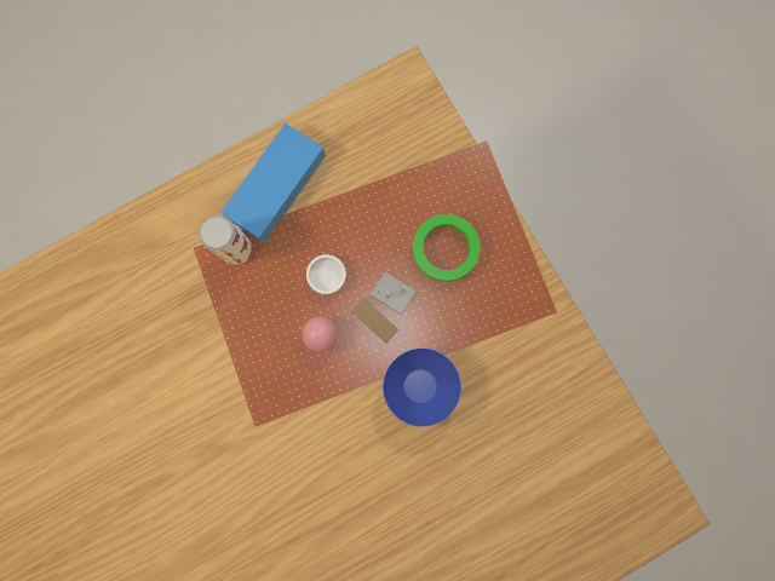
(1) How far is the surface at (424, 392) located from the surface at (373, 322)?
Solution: 13.9 centimeters.
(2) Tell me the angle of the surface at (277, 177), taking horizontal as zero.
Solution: 0 degrees.
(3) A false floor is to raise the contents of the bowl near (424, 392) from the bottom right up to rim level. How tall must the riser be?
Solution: 4.8 centimeters.
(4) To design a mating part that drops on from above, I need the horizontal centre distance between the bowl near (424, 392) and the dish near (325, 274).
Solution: 23.5 centimeters.
